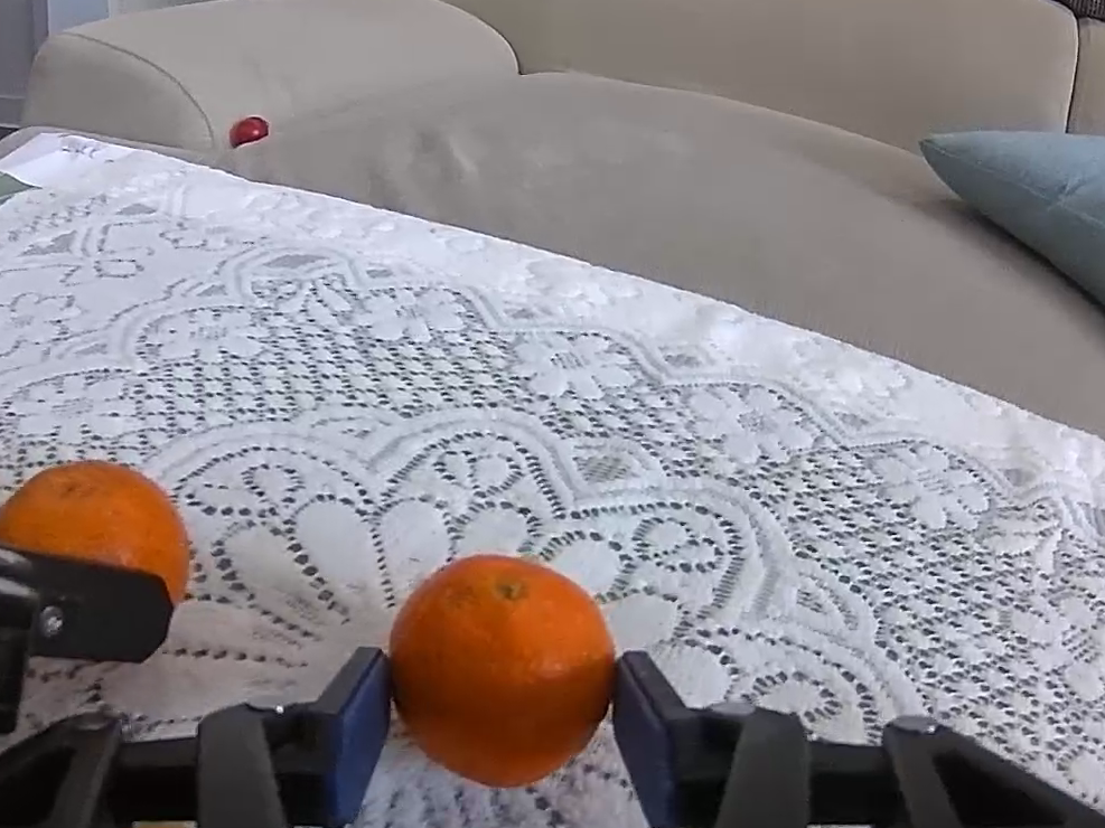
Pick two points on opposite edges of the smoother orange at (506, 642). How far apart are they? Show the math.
Actual size ~ 4.0 cm
Edges: (467, 778), (531, 559)
Apparent size = sqrt((531 - 467)**2 + (778 - 559)**2) = 228 px
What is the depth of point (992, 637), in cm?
22.3
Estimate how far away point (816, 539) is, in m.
0.256
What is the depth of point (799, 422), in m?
0.317
